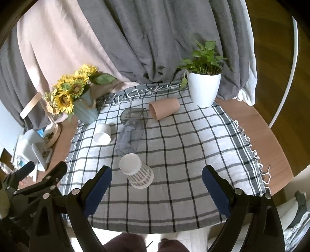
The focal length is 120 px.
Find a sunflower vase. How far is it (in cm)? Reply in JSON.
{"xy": [86, 109], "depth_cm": 46.6}
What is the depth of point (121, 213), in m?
0.258
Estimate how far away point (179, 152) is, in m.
0.357
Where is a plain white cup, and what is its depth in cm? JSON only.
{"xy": [102, 134], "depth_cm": 39.1}
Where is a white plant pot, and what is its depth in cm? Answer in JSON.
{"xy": [203, 90], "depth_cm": 40.7}
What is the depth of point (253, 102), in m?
0.423
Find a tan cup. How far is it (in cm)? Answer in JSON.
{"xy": [164, 109], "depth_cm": 42.5}
